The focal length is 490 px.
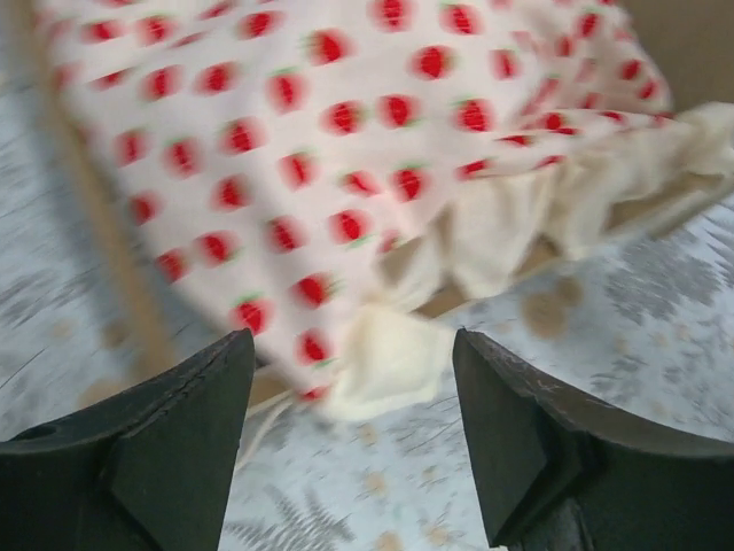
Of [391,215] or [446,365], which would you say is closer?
[391,215]

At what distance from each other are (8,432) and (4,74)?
1.038ft

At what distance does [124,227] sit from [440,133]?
16.5 centimetres

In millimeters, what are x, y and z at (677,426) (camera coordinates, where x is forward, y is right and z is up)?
(434, 274, -133)

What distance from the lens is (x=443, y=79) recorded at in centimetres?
24.2

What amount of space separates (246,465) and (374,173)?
0.738 feet

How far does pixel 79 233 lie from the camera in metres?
0.387

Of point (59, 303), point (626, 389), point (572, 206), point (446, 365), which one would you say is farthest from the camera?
point (626, 389)

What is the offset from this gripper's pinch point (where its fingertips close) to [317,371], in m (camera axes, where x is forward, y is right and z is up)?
(0.088, -0.020, -0.026)

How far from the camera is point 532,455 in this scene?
0.271ft

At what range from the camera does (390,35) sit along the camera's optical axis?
0.778 feet

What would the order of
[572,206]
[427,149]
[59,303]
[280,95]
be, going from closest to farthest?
[280,95] < [427,149] < [572,206] < [59,303]

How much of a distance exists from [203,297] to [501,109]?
0.173 m

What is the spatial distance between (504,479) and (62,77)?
0.297 m

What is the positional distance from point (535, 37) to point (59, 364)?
376 millimetres

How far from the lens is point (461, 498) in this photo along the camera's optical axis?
0.368 m

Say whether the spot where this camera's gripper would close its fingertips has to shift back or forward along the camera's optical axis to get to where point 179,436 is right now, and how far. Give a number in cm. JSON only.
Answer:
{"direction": "back", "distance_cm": 5.8}

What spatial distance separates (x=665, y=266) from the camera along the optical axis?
1.669 feet

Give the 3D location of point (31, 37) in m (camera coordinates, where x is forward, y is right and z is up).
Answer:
(0.305, -0.211, 0.150)

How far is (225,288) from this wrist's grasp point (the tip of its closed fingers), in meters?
0.104

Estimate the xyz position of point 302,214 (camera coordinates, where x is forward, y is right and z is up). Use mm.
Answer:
(223, -29, 28)

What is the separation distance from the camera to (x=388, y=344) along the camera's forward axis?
9.90 inches

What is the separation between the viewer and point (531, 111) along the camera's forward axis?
0.278 m

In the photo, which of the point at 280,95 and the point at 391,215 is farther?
the point at 391,215

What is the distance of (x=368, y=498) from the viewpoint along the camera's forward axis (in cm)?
35.4

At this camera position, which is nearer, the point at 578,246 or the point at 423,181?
the point at 423,181

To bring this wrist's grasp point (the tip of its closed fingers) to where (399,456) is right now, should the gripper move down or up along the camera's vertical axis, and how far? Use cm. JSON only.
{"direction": "down", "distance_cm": 11.6}
